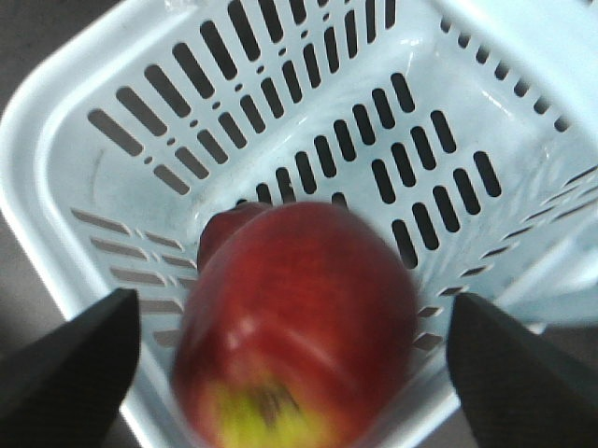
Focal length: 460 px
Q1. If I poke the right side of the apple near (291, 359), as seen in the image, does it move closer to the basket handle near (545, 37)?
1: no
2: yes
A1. 1

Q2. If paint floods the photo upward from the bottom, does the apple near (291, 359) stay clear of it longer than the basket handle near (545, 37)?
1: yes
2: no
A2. 2

